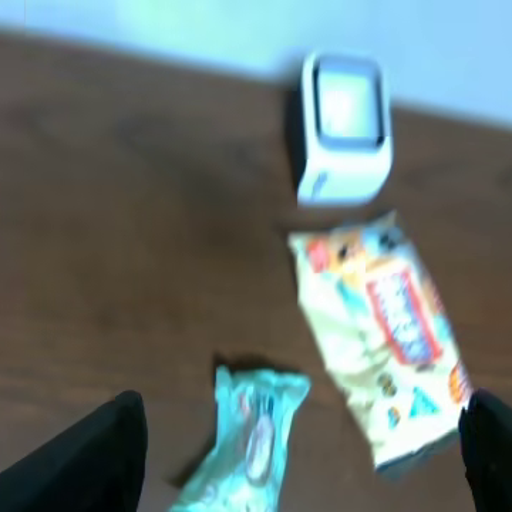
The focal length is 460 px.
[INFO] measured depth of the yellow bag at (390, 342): 15.8 inches
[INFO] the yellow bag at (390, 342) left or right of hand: right
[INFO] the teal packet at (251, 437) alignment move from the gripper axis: 1.4 inches to the left and 7.4 inches down
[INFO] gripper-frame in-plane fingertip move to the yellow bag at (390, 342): 3.1 inches to the right and 6.7 inches down
